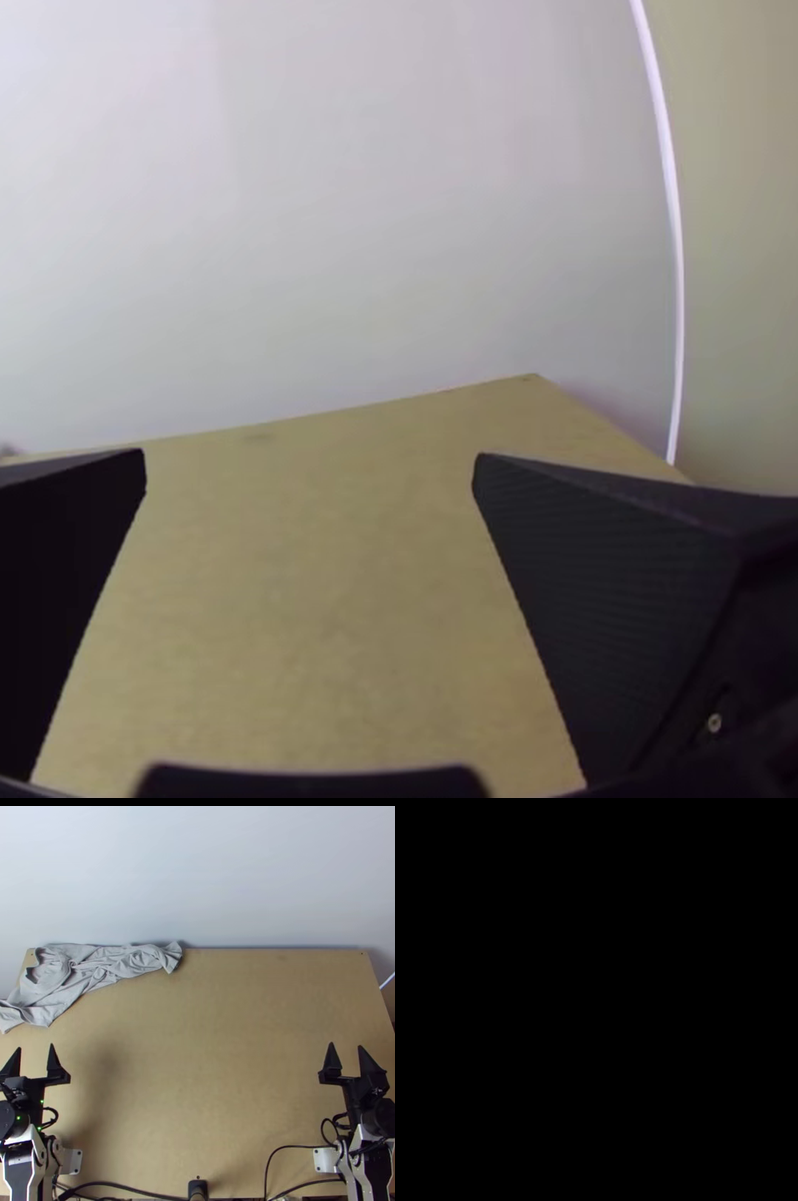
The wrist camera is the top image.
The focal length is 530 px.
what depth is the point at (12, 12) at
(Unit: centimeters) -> ~37.0 cm
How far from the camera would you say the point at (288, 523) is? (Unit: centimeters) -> ~36.8 cm
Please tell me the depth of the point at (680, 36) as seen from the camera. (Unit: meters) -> ~0.571 m
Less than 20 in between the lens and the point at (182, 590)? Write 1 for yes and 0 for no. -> 1
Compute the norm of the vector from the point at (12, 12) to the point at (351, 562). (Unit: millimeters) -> ~689 mm
